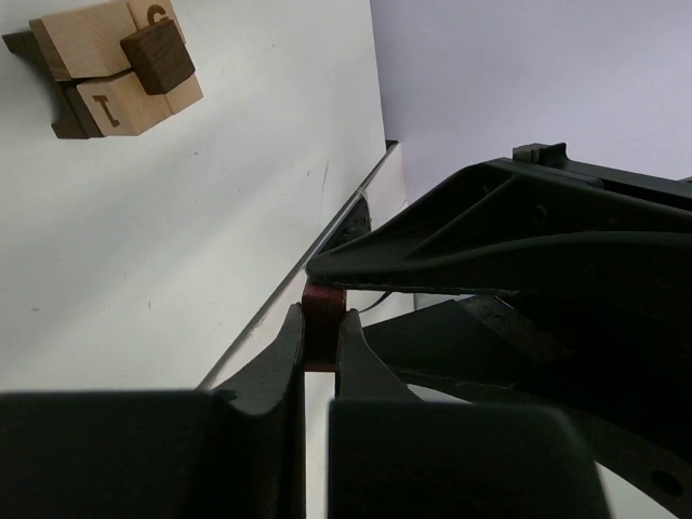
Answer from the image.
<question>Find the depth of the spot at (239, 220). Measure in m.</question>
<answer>Around 0.438 m.</answer>
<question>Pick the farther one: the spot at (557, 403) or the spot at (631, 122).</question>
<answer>The spot at (631, 122).</answer>
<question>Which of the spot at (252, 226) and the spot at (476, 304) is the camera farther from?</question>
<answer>The spot at (252, 226).</answer>
